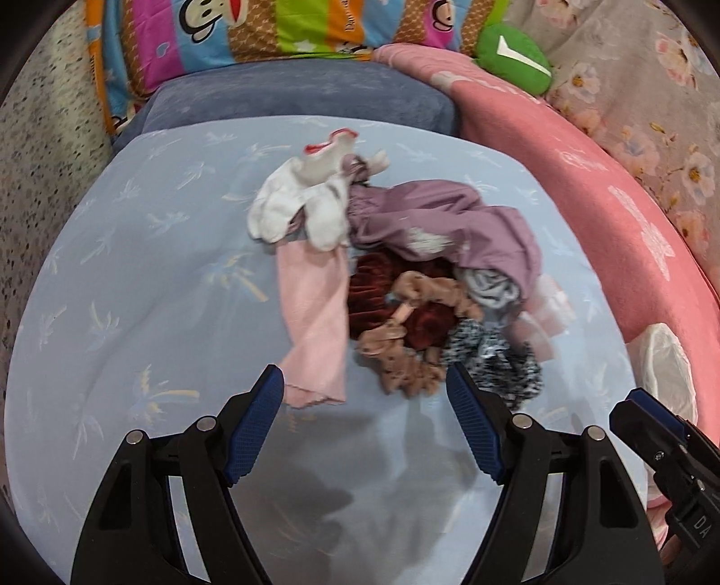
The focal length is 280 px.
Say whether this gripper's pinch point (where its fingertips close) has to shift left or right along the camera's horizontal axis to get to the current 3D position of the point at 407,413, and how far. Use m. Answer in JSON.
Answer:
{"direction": "right", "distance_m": 0.024}

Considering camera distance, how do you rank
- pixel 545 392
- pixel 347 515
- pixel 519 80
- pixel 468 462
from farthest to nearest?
pixel 519 80 > pixel 545 392 > pixel 468 462 > pixel 347 515

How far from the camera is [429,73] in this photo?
55.9cm

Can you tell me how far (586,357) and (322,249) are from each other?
0.810 feet

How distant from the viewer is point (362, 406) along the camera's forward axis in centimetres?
14.8

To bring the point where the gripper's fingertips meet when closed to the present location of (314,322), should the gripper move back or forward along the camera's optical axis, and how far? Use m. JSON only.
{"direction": "forward", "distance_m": 0.021}

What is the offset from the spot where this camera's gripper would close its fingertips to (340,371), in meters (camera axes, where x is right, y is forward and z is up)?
(-0.013, 0.014, -0.006)

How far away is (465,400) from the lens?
3.62 inches

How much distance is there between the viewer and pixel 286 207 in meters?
0.177

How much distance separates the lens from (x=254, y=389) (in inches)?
3.57

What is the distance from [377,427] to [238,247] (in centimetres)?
15.6

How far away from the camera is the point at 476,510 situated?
0.390 ft

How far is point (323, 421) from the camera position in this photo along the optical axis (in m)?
0.140

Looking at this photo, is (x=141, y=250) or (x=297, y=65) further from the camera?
(x=297, y=65)

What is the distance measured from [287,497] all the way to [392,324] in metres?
0.110

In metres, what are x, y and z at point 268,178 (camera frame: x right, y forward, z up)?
(-0.079, 0.202, 0.094)

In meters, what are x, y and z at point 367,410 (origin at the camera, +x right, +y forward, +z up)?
(0.001, 0.147, -0.066)

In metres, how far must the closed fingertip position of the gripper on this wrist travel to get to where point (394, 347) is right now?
0.020

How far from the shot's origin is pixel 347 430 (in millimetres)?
139

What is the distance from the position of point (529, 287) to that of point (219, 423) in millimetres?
180

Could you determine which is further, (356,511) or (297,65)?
(297,65)

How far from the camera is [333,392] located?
140 mm

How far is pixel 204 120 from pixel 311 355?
17.14 inches

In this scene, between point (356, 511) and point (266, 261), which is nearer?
point (356, 511)

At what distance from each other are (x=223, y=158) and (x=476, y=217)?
0.263 metres

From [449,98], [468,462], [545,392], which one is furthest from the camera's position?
[449,98]

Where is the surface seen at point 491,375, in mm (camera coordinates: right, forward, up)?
(73, 145, -47)
